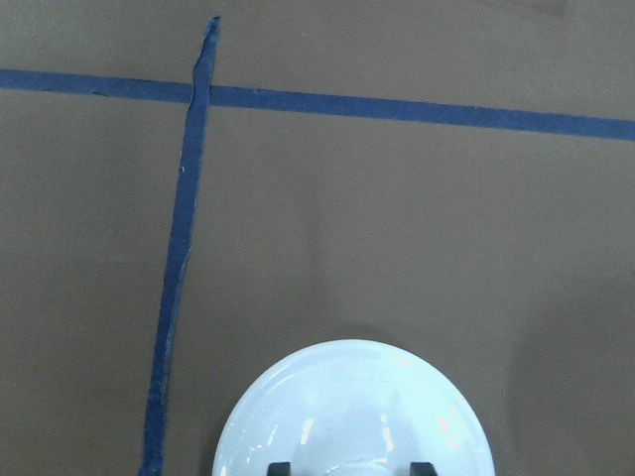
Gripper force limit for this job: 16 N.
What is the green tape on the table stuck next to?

The tape is blue, not green.

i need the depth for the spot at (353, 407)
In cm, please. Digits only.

19.2

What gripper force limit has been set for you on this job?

The gripper force limit is 16 N.

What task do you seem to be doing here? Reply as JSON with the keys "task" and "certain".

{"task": "reaching toward or handling a round white dish-like object on a table", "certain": false}

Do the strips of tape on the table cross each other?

Yes, two strips of tape cross near the upper left.

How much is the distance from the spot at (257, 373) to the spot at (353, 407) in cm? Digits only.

4.3

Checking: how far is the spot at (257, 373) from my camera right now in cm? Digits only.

20.2

